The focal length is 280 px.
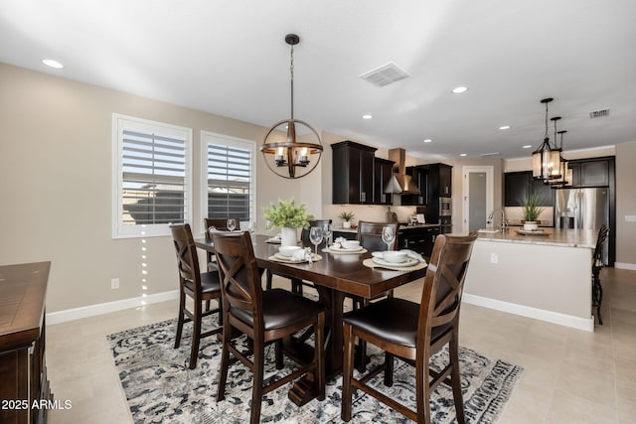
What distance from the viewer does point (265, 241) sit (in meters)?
2.86

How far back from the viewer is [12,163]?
2.78 metres

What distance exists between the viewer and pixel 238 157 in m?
4.47

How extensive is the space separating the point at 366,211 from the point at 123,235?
13.8 feet

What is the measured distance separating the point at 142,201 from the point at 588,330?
17.0 feet

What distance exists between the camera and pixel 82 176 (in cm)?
316

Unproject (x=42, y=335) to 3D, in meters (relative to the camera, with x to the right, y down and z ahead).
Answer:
(-1.34, 0.60, 1.38)

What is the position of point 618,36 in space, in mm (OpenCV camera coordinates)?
(2359, -1380, 2225)

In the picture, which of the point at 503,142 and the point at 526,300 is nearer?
the point at 526,300

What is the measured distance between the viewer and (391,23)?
210cm

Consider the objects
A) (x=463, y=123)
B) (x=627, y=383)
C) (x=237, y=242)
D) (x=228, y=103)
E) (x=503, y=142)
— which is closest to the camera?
(x=237, y=242)

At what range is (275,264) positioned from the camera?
1.77 metres

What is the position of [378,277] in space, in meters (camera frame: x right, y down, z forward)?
(0.31, 0.33, 1.45)

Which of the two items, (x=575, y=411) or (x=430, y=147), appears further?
(x=430, y=147)

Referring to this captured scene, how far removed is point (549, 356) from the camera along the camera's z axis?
7.75 ft

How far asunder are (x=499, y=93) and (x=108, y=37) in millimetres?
4012

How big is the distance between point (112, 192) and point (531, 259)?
4.93 metres

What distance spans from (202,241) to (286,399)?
1586mm

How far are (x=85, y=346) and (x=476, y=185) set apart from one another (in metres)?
8.29

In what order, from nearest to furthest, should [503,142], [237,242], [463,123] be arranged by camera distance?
[237,242]
[463,123]
[503,142]

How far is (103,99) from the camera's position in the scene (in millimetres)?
3283

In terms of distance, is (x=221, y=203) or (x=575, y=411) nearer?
(x=575, y=411)

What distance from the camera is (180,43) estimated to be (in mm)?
2396
